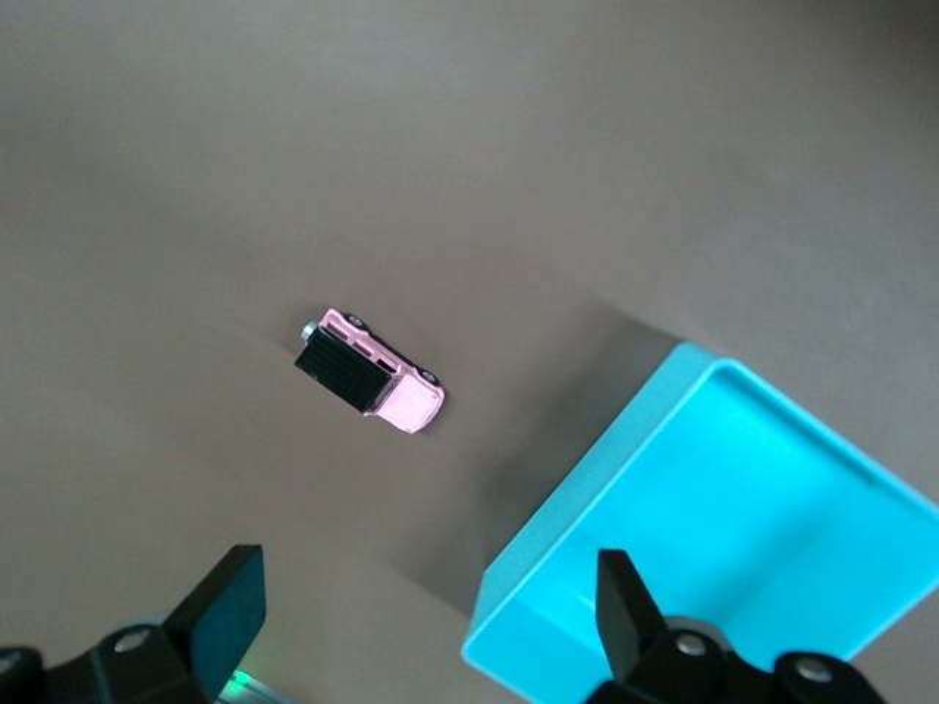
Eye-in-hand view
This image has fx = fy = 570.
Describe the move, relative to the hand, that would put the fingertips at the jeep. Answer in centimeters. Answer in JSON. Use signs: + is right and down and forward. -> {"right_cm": -7.1, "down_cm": -0.5, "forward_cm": 30.2}
